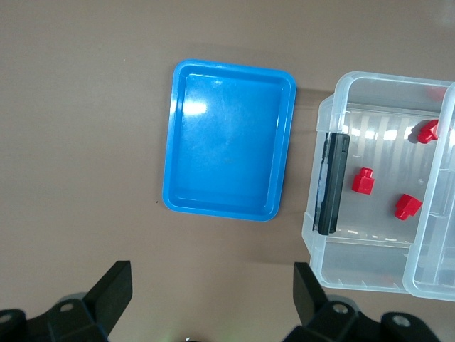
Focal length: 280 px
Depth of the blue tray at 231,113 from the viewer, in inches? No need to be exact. 24
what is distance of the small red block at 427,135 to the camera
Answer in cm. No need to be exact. 60
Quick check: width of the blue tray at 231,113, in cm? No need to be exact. 26
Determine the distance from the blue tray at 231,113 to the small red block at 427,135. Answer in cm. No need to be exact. 43
